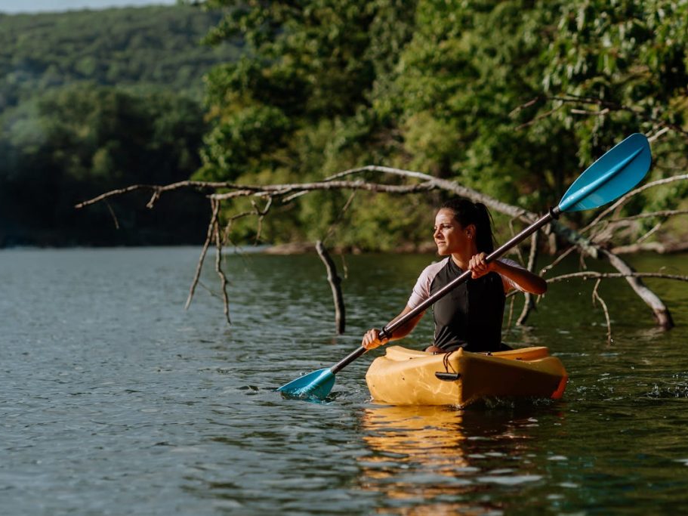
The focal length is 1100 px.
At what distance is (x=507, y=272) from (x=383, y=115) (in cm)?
3137

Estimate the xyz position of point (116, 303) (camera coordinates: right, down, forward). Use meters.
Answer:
(-4.22, 0.84, 20.45)

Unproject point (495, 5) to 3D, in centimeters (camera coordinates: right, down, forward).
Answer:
(435, -723, 3156)

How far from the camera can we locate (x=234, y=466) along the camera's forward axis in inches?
241

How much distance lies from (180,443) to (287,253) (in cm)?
4316

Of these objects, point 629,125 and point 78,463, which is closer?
point 78,463

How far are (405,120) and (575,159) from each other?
8.72m

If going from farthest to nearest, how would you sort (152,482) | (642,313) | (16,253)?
(16,253)
(642,313)
(152,482)

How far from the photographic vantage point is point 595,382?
9.20 metres

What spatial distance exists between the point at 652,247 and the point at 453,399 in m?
9.70

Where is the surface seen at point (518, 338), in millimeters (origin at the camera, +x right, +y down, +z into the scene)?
(2088, 958, 13179)

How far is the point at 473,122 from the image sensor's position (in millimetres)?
32436

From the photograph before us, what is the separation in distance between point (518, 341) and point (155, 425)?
624 centimetres

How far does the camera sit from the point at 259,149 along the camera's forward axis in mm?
43157

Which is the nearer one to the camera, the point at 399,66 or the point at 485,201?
the point at 485,201

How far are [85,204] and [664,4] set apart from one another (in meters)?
6.55

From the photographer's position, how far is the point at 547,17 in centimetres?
2736

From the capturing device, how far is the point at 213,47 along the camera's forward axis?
43814 mm

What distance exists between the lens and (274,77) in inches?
1710

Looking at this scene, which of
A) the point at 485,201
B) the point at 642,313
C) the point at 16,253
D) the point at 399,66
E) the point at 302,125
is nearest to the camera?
the point at 485,201

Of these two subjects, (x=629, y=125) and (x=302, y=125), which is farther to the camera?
(x=302, y=125)

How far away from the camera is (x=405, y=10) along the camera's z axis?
41.4m

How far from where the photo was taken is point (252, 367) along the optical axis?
10547mm
